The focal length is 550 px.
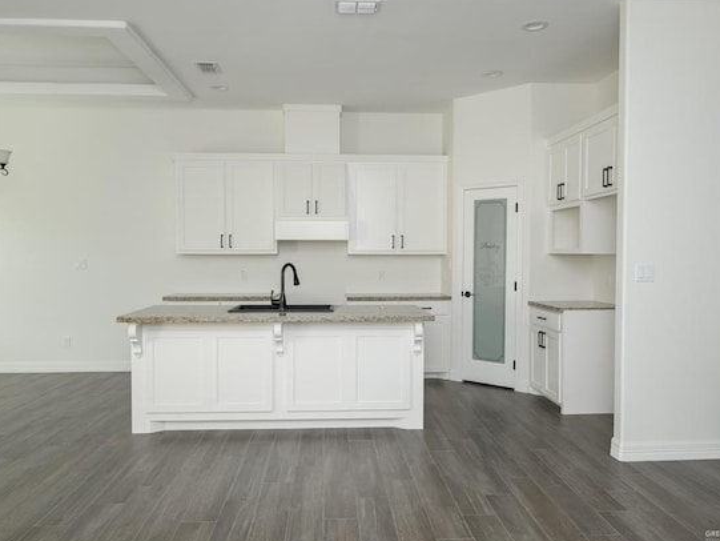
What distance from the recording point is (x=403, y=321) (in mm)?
3954

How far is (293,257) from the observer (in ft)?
20.6

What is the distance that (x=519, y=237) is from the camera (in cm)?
532

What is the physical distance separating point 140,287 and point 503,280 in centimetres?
401

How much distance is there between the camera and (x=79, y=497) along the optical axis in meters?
2.97

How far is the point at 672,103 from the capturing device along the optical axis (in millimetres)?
3486

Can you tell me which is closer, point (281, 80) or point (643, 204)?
point (643, 204)

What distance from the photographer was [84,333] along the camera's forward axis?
20.2 ft

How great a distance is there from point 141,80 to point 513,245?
407cm

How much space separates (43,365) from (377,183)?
4256 mm

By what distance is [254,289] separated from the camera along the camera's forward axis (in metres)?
6.26

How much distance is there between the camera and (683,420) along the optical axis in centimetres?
355

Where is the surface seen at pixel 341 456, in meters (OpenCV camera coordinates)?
(-0.12, 1.21, 3.57)

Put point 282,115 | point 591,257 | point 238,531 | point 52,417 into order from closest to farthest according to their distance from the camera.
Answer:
point 238,531
point 52,417
point 591,257
point 282,115

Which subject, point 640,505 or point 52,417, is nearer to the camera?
point 640,505

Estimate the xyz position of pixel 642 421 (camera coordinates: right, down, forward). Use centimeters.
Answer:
(181, 97, 353)

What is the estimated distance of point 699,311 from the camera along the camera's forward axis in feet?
11.6

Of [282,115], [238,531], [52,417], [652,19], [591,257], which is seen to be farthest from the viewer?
[282,115]

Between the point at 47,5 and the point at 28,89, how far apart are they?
2.26 metres

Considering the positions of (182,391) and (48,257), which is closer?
(182,391)

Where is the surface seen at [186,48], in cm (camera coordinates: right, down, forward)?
(-136, -174, 427)

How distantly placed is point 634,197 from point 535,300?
189cm

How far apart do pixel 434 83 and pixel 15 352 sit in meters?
5.40
